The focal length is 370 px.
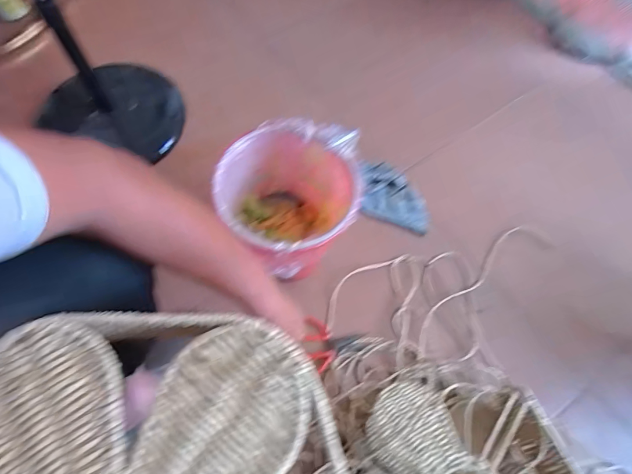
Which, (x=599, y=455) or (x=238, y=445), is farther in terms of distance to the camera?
(x=599, y=455)

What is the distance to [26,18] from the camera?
39.64 inches

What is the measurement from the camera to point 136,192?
298 mm

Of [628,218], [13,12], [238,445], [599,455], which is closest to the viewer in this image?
[238,445]

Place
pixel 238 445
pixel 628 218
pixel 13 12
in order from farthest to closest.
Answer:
pixel 13 12 > pixel 628 218 > pixel 238 445

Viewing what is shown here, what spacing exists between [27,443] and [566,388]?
35.24 inches

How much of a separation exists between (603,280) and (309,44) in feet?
3.099

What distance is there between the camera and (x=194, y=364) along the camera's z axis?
0.923 ft

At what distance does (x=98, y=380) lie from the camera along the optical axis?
27.3cm

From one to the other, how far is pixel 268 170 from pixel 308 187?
3.71 inches

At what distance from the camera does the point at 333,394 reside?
2.355 ft

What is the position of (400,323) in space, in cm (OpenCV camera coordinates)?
(17.4, 18.0, 77.8)

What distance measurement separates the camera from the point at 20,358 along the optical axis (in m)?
0.276

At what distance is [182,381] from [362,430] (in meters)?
0.487

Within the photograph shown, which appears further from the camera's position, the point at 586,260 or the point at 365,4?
the point at 365,4

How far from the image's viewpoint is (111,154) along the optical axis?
0.294m

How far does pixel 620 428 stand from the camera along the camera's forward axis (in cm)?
74.2

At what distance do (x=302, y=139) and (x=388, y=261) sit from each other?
1.139ft

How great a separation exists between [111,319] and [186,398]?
0.292 feet

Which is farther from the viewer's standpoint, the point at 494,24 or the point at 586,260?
the point at 494,24

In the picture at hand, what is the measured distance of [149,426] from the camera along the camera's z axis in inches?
10.41

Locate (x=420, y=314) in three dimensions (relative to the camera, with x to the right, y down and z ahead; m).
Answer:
(0.219, 0.163, 0.792)

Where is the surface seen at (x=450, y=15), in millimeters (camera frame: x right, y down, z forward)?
(424, -706, 1201)
